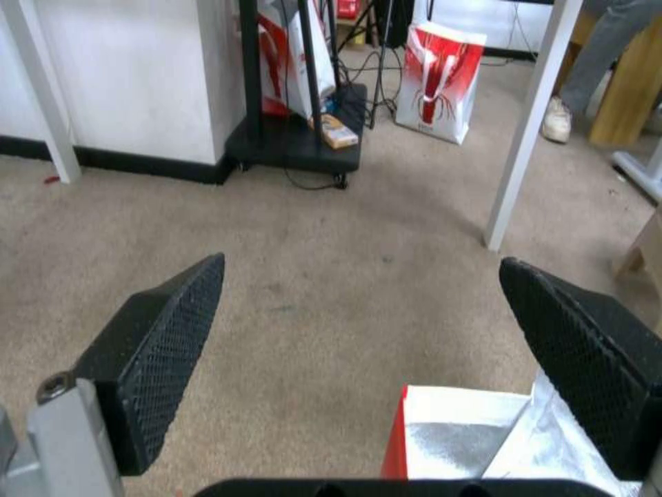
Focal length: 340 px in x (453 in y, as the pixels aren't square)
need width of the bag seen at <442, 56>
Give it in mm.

Approximately 283 mm

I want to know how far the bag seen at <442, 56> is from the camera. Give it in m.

Approximately 1.27 m

